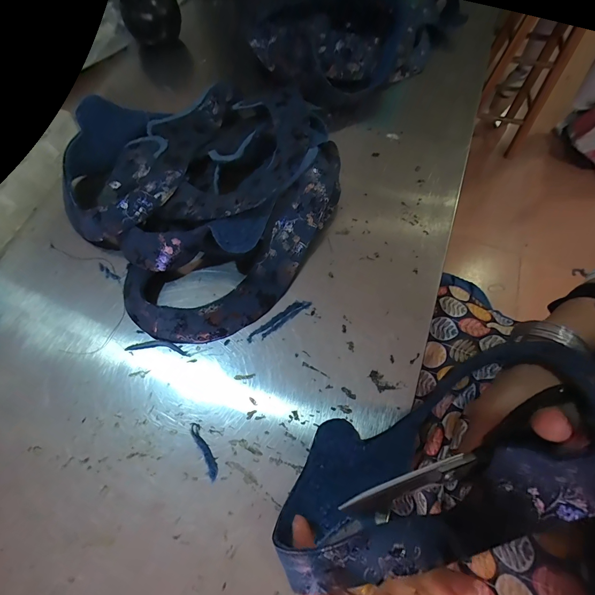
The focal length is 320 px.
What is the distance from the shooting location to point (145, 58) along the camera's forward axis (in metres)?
0.523

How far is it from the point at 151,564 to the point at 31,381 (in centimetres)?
18.1

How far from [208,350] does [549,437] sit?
25.2cm

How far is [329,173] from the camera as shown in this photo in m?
0.340

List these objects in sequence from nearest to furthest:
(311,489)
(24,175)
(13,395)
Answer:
(311,489) < (13,395) < (24,175)

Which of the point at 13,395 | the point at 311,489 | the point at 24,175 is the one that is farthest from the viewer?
the point at 24,175

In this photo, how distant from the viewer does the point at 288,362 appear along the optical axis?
0.289m

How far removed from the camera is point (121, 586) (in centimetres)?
22.0

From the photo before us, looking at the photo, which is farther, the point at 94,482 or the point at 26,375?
the point at 26,375

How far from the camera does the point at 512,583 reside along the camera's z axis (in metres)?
0.273

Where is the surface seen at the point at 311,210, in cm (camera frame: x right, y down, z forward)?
(1.4, -8.8, 32.3)

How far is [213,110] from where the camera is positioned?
1.325 ft

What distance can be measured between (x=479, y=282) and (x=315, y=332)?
156.2cm

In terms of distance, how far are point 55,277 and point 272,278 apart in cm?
22.1

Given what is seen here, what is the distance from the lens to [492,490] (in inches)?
8.75

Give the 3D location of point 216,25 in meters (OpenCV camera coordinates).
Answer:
(-0.154, -0.516, 0.608)

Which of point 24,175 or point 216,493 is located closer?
point 216,493

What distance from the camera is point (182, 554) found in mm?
228

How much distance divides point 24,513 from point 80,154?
333mm

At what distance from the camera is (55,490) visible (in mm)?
243

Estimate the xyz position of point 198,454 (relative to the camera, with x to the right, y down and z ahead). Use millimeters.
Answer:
(-79, 125, 254)

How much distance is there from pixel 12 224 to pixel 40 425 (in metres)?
0.218
